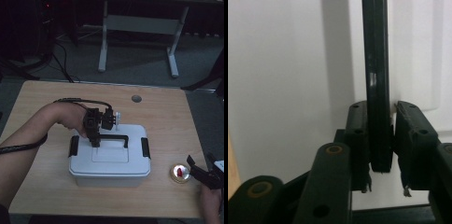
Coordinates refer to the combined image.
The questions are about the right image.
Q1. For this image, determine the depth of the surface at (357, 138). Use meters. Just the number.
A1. 0.076

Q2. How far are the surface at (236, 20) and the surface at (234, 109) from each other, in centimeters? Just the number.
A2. 4.7

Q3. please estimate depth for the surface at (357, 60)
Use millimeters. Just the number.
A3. 108

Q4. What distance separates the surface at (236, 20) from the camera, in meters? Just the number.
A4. 0.103

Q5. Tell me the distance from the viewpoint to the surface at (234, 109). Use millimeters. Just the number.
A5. 121

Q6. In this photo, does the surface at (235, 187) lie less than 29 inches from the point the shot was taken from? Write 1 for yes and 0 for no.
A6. 1

